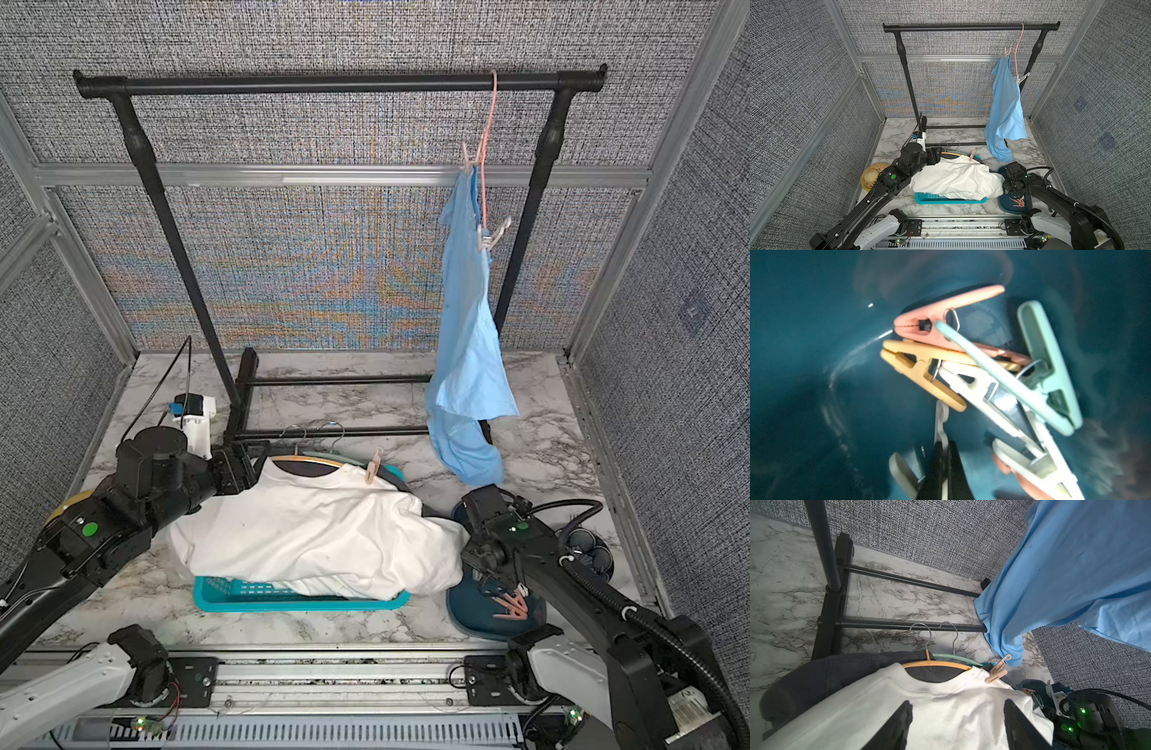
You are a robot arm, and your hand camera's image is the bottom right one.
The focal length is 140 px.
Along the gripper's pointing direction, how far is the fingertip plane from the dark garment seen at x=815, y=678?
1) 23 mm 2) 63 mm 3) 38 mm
2
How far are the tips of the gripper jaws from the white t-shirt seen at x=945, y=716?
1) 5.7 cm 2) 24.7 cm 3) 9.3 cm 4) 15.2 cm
4
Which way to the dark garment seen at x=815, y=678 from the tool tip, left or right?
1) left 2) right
1
